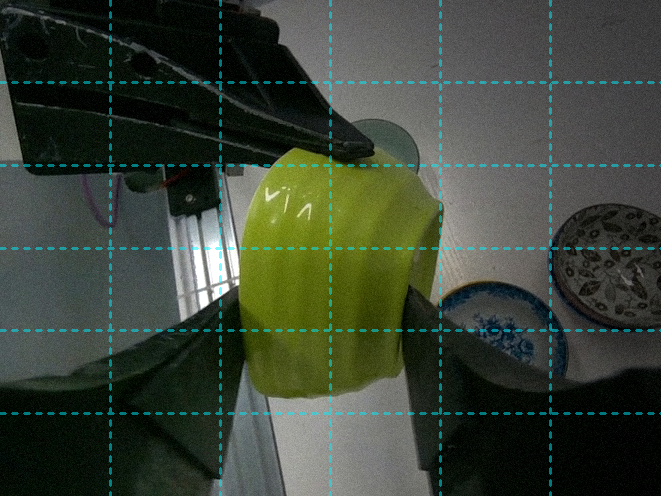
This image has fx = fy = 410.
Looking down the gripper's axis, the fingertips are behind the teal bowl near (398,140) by 30.2 centimetres.
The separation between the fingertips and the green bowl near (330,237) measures 3.8 centimetres.
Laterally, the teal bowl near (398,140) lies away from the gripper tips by 6.9 centimetres right.
